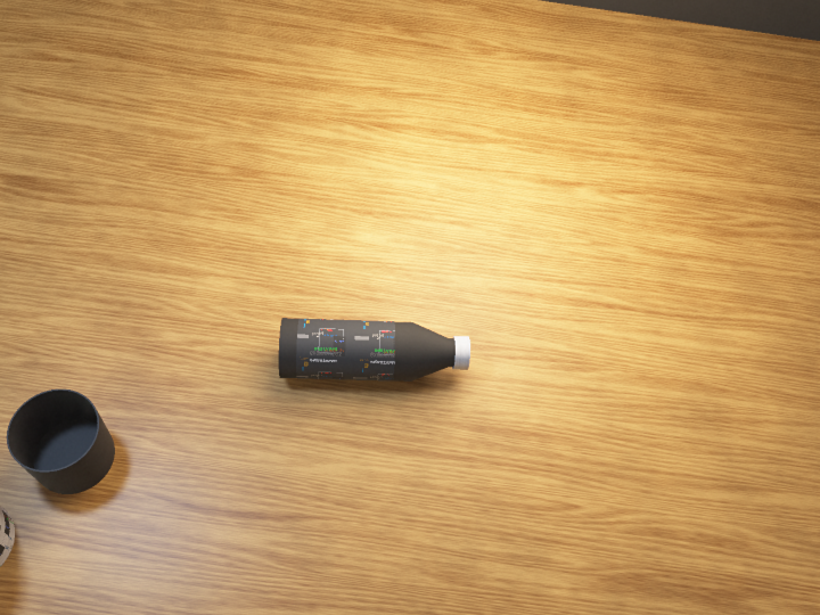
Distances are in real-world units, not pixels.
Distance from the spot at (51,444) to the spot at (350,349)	26.2cm
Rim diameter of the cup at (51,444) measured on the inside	6.6cm
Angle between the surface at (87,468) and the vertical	1 deg
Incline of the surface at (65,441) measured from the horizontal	0 deg
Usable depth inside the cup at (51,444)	5.8cm
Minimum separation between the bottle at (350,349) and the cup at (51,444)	14.7cm
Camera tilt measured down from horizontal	60 deg
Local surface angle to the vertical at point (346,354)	54 deg
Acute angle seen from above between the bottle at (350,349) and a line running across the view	0 deg
